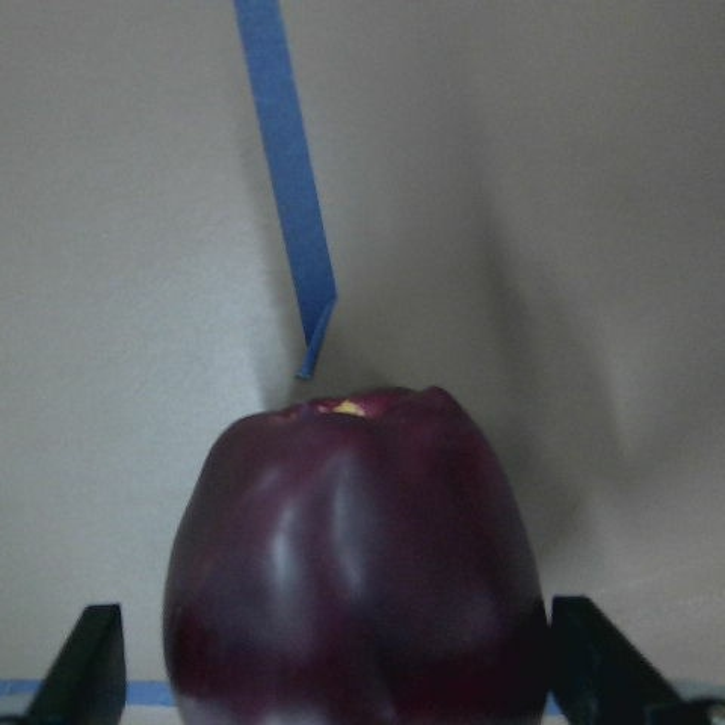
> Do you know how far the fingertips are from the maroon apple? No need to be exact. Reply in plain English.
approx 4 cm
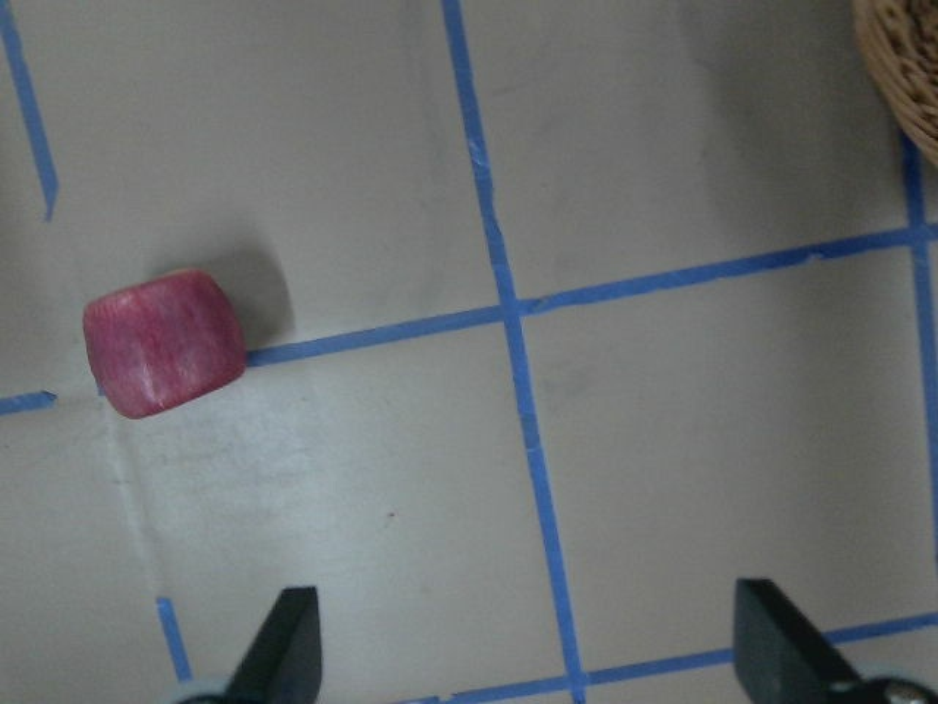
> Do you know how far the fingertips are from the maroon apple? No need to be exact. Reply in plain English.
approx 25 cm
